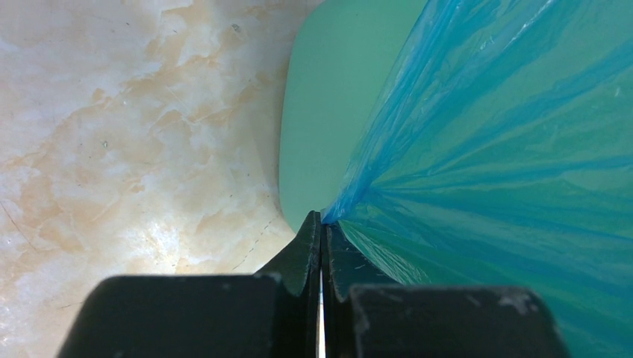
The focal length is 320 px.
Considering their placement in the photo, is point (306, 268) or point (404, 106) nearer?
point (306, 268)

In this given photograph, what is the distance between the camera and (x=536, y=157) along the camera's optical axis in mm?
217

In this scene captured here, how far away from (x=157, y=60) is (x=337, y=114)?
0.12m

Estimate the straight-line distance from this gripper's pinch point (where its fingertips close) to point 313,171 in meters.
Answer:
0.08

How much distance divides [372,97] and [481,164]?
0.293ft

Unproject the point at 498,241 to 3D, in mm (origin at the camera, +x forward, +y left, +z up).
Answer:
(209, -115, -41)

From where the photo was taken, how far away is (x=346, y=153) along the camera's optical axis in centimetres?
22.0

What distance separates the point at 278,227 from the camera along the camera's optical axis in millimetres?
245

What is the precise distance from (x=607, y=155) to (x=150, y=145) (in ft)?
0.92

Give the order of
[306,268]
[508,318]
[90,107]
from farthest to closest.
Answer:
[90,107]
[306,268]
[508,318]

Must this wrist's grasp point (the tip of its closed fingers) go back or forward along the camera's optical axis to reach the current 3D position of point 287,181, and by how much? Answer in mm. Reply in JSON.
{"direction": "forward", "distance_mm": 88}

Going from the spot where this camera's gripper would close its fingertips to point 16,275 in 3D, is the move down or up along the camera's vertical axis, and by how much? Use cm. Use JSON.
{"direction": "down", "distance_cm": 3.0}

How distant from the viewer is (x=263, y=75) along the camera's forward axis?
0.22 metres

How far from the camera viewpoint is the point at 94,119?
0.556 feet

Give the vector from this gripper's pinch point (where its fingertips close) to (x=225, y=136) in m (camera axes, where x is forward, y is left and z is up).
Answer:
(0.061, 0.063, 0.047)

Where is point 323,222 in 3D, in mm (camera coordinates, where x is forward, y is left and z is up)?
(137, -1, -18)

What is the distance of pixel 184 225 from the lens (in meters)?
0.21

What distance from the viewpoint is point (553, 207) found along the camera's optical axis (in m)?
0.21

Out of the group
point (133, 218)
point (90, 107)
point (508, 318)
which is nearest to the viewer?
point (508, 318)

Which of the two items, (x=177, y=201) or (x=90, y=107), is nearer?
(x=90, y=107)

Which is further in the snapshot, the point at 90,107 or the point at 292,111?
the point at 292,111

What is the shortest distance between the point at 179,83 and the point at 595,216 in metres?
0.27

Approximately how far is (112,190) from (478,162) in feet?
0.76

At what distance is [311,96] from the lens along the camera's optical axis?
0.23 meters

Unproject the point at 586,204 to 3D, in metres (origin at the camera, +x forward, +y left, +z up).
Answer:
(0.206, -0.171, -0.017)

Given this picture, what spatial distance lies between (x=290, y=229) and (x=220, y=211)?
0.06 meters

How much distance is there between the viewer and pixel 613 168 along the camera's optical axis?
19.8cm
